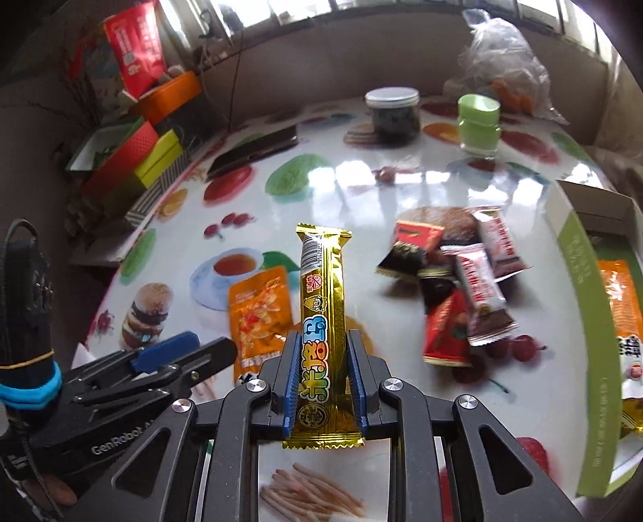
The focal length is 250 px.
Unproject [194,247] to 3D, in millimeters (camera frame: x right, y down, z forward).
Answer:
(-146, -29, 258)

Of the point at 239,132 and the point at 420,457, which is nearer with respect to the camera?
the point at 420,457

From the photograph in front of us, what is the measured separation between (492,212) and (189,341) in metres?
0.255

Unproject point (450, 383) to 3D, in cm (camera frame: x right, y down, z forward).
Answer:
(7.4, 6.3, 11.7)

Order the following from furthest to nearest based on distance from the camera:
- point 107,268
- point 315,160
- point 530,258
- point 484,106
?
point 107,268 → point 315,160 → point 484,106 → point 530,258

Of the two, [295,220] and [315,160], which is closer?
[295,220]

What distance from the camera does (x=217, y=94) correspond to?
47.7cm

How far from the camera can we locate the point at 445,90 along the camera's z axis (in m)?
0.316

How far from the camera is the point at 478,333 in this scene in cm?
11.7

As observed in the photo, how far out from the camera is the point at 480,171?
0.205 m

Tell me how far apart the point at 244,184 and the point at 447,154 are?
0.259m

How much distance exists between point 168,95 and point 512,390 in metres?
0.720

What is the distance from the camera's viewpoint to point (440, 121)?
28.8 centimetres

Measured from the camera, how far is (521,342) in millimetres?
113

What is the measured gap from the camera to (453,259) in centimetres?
14.8

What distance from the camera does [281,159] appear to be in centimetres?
32.0

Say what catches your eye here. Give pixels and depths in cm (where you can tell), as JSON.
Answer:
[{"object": "long gold snack bar", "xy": [323, 297], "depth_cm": 11.9}, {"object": "white lid", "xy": [392, 96], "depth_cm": 23.8}, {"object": "green jar", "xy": [478, 124], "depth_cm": 19.2}, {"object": "orange pouch", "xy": [623, 313]}, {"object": "green box", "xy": [583, 304]}, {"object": "plastic bag", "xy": [502, 64]}]

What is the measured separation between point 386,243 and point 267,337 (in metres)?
0.112
